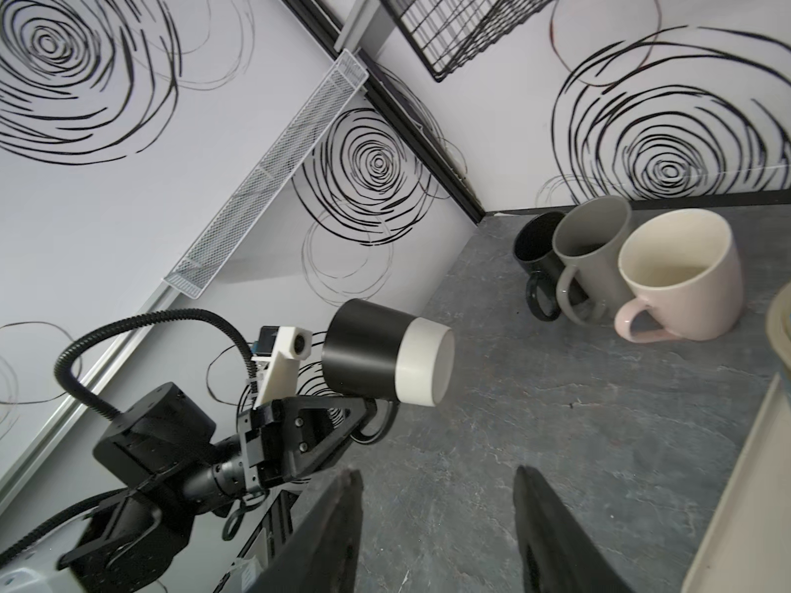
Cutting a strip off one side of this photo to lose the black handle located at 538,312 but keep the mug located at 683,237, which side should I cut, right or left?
left
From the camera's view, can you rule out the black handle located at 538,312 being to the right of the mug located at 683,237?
yes
